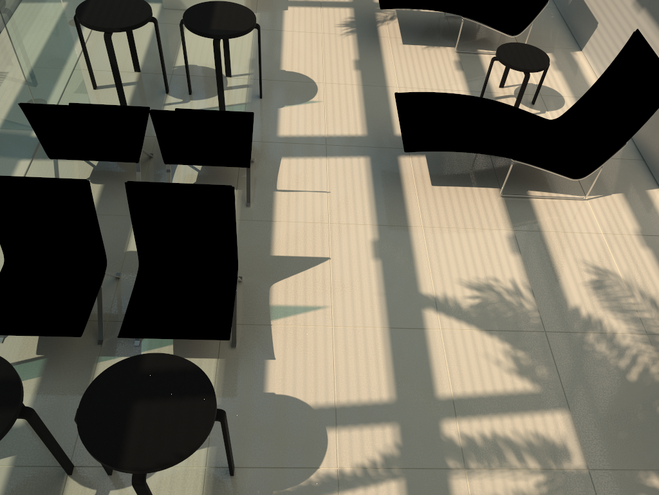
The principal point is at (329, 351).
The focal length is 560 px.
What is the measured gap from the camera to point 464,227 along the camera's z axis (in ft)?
16.3

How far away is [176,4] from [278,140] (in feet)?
9.55

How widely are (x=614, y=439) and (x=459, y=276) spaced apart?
1.68 m

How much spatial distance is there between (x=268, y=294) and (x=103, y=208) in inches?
66.8

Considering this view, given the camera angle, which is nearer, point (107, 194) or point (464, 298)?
point (464, 298)

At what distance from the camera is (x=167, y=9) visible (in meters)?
6.91

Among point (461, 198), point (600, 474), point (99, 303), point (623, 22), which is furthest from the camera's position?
point (623, 22)

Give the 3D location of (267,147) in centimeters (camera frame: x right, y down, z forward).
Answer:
(-60, -197, 542)

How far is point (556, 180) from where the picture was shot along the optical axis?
544 cm

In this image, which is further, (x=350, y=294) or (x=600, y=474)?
(x=350, y=294)

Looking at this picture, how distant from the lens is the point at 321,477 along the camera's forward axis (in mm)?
3495

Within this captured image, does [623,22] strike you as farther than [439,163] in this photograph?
Yes

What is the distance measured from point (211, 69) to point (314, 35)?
1467mm

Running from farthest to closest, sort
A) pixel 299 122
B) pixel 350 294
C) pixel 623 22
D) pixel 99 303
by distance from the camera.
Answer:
pixel 623 22 → pixel 299 122 → pixel 350 294 → pixel 99 303

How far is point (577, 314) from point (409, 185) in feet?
6.32

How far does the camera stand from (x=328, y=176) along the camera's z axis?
17.2 feet

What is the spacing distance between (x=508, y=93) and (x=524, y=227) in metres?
2.25

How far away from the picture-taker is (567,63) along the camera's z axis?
6835 millimetres

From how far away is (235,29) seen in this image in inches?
203

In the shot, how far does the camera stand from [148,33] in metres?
6.53

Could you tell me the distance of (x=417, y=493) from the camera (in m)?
3.48

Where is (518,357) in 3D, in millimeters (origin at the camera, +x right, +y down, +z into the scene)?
(1400, 39, 4158)

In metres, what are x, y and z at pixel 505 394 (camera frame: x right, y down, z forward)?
(1.24, 0.30, 3.96)
